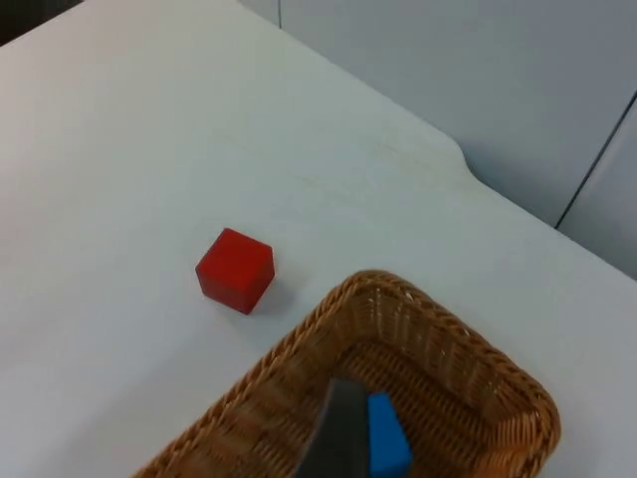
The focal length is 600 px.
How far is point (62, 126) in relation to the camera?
656mm

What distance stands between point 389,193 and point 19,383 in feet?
1.241

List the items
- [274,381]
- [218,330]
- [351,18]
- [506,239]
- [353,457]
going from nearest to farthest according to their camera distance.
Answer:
[353,457]
[274,381]
[218,330]
[506,239]
[351,18]

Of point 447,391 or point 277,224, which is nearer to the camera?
point 447,391

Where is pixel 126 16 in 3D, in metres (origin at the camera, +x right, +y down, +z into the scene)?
(-0.235, -0.296, 0.756)

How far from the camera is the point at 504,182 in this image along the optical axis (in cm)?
65.4

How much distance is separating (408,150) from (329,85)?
0.422ft

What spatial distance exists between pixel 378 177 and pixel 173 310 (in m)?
0.247

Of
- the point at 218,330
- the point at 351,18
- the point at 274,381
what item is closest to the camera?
the point at 274,381

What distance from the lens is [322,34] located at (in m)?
0.704

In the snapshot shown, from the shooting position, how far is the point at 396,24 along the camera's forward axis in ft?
2.009

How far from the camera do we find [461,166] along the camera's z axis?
0.639 metres

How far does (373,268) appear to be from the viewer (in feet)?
1.870

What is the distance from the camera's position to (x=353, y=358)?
1.678 feet

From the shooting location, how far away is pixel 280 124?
2.183 ft

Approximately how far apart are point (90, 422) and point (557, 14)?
0.493 m

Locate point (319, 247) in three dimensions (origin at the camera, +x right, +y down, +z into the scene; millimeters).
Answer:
(2, -9, 581)

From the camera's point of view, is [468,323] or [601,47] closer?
[601,47]

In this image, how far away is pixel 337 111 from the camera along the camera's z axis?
67.8cm

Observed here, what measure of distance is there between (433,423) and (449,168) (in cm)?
27.7

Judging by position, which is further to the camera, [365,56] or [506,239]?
[365,56]

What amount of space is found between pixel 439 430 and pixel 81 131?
47.4cm

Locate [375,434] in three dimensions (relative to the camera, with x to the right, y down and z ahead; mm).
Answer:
(40, 123, 420)
